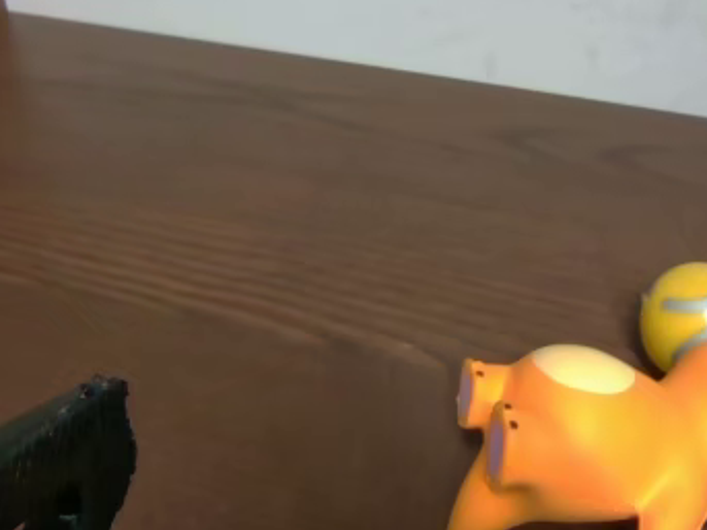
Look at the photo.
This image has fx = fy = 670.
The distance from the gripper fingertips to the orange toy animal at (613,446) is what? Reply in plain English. Estimated at 148 mm.
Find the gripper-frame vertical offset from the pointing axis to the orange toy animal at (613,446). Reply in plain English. Shift 104 mm down.
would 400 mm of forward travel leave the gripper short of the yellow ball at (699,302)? No.
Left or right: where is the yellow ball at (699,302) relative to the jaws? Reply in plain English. Pretty sure it's right.
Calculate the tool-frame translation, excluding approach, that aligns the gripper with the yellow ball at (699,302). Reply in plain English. The gripper should go 117 mm right and 110 mm down.
